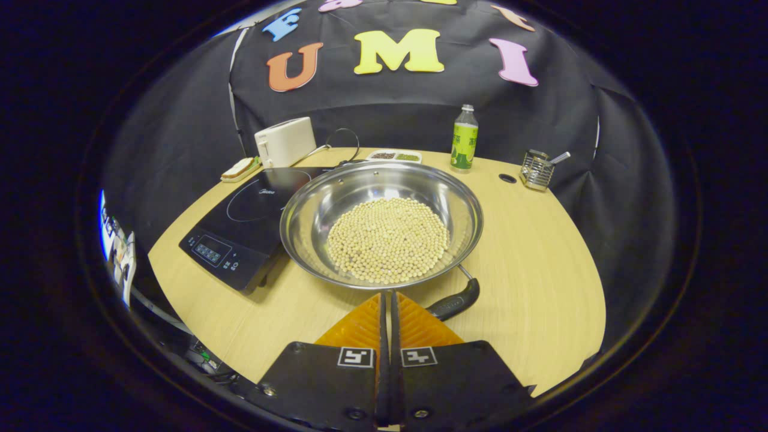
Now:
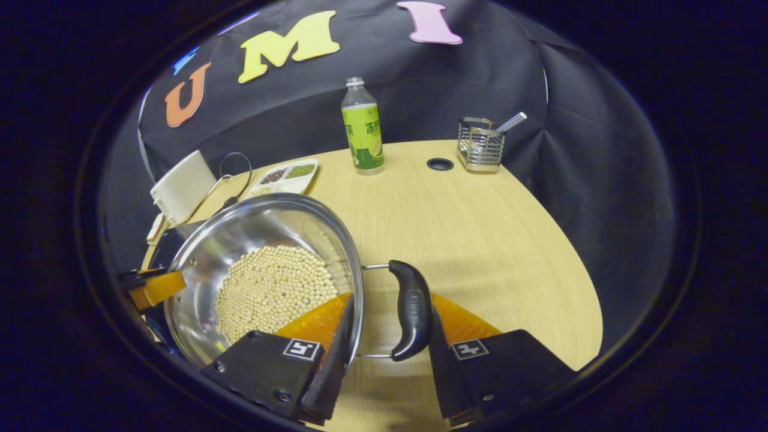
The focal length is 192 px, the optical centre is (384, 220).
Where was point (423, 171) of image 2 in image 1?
[496, 180]
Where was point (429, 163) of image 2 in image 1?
[500, 176]
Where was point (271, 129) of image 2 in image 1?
[376, 120]
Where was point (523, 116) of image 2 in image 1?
[569, 154]
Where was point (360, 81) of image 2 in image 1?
[471, 109]
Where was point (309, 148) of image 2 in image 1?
[407, 144]
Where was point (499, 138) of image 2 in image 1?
[550, 168]
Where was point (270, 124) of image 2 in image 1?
[377, 116]
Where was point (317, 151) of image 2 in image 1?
[414, 148]
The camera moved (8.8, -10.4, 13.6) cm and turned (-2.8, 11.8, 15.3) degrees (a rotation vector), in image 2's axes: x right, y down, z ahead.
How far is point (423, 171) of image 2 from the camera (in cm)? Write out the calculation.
In image 1: (496, 180)
Lens distortion: too large to triangulate
Depth by eye ≈ 36.5 cm
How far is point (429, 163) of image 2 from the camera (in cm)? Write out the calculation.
In image 1: (500, 176)
Lens distortion: too large to triangulate
Depth by eye ≈ 38.9 cm
